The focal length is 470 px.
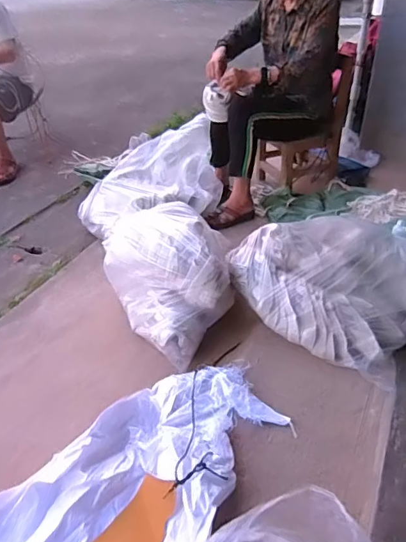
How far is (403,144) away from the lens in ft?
8.038

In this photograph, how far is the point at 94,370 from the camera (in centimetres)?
134.1

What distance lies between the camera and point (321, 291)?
1.297 m

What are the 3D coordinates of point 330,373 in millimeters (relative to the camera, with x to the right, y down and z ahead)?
(342, 275, 1277)

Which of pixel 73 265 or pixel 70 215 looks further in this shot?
pixel 70 215

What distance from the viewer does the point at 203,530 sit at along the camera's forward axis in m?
0.871

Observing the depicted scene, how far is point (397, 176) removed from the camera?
7.861 feet

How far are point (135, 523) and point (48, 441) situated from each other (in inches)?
13.52

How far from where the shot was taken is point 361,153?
2.477 metres

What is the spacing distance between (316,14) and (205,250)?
107.6 cm

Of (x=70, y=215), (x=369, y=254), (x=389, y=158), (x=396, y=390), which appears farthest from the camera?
(x=389, y=158)

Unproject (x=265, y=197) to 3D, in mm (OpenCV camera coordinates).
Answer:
(283, -339, 2147)

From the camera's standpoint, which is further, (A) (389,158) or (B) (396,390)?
(A) (389,158)

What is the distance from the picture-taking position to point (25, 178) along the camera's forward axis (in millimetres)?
2662

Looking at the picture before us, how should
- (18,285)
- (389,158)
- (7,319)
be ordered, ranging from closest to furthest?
(7,319) → (18,285) → (389,158)

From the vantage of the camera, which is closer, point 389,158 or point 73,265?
point 73,265

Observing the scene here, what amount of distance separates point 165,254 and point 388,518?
0.816m

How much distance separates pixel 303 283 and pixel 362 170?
4.155 feet

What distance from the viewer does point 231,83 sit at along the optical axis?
5.945 feet

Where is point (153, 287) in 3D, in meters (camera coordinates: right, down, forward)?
(-0.143, 0.048, 1.366)

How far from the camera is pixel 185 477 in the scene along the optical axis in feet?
3.058

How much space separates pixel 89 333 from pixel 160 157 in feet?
2.984

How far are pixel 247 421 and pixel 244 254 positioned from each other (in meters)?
0.487
